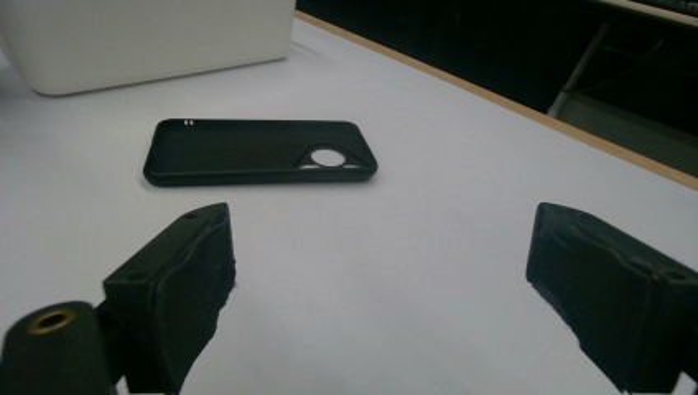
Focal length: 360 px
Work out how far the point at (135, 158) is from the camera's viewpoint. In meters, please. around 0.257 m
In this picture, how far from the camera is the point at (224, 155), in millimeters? around 277 mm
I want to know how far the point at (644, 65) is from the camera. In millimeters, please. around 1468 mm
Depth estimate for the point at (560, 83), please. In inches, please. around 63.4 in
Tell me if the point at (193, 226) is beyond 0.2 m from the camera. no
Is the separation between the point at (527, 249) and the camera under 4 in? no
